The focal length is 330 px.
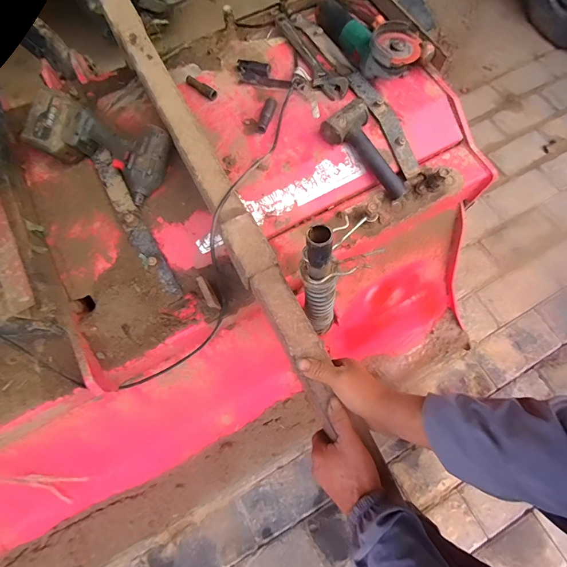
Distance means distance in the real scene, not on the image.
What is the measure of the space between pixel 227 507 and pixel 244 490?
0.067m

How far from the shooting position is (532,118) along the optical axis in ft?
5.283

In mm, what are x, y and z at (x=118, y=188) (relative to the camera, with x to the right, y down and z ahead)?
(-330, -189, 657)

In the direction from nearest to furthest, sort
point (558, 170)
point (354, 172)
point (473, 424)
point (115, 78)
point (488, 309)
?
1. point (473, 424)
2. point (354, 172)
3. point (115, 78)
4. point (488, 309)
5. point (558, 170)

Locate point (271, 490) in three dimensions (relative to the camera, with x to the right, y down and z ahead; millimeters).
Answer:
(-37, 645, 1026)

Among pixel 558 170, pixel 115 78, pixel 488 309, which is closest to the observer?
pixel 115 78

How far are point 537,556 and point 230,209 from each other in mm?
1324

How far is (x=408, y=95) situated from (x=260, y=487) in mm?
1154

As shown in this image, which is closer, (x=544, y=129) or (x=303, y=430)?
(x=303, y=430)

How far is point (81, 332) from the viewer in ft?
1.936

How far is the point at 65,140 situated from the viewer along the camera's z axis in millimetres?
626

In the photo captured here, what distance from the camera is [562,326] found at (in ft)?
4.040

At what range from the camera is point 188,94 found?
740 millimetres

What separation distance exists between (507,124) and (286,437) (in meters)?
1.746

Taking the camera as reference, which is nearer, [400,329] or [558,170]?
[400,329]

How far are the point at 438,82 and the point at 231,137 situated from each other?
0.497 meters

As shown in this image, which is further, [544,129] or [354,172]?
[544,129]

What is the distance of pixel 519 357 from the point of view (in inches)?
46.35

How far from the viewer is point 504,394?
1.133 m

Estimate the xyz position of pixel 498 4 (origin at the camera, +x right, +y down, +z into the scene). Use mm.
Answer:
(1212, -1570, 1856)

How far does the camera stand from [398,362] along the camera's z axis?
1075mm

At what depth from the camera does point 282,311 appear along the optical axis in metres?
0.489

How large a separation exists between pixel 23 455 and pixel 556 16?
9.502 feet
